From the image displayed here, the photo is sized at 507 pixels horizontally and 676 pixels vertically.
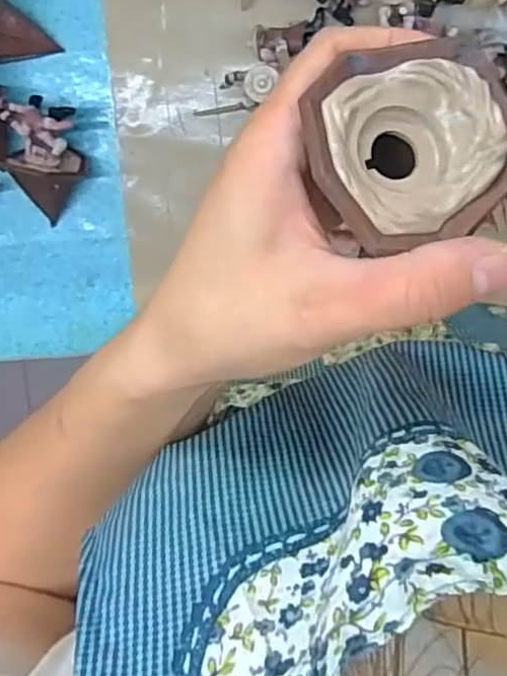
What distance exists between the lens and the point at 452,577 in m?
0.164

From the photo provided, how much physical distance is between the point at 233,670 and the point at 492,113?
0.170m

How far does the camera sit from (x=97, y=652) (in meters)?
0.216

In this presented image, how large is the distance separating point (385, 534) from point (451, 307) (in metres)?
0.061

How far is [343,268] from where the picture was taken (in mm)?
191

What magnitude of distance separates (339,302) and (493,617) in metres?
0.105

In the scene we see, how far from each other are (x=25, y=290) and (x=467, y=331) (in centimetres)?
37.6

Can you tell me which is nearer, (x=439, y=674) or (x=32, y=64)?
(x=439, y=674)

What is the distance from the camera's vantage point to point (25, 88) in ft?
1.772

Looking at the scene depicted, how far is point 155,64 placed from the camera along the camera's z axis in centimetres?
53.0

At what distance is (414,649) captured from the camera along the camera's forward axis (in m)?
0.207

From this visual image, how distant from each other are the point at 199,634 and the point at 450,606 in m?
0.074

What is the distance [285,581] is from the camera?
22.1cm

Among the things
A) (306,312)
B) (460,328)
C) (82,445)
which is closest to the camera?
(306,312)

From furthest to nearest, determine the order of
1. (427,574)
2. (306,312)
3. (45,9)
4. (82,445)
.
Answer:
1. (45,9)
2. (82,445)
3. (306,312)
4. (427,574)

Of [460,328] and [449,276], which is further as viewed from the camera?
[460,328]

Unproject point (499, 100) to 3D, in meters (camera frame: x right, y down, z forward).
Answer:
(0.071, -0.069, 0.189)

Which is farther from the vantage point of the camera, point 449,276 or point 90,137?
point 90,137

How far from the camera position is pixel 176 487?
0.274 metres

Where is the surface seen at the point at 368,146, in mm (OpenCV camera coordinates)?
(34, -57, 194)

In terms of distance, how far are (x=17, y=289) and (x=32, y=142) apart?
13.8 cm

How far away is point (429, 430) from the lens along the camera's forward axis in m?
0.225

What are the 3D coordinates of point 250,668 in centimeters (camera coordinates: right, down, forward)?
(0.0, 8.6, 20.1)
